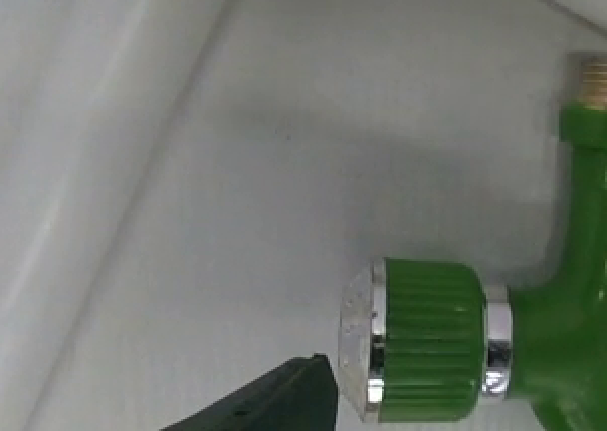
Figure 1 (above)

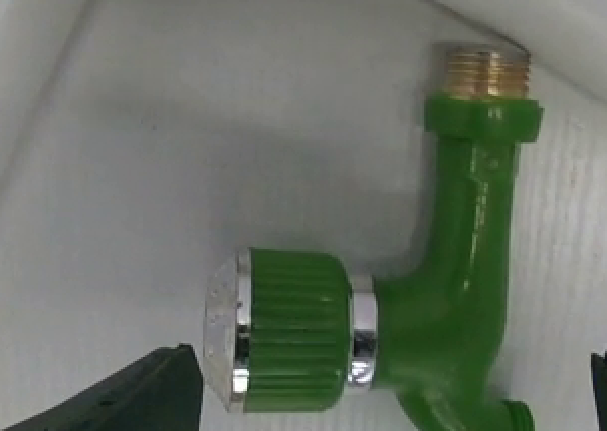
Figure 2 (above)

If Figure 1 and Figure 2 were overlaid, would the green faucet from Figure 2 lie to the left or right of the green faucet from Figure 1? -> Left.
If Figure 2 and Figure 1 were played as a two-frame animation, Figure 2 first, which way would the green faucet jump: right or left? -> Right.
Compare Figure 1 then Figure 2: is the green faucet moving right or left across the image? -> Left.
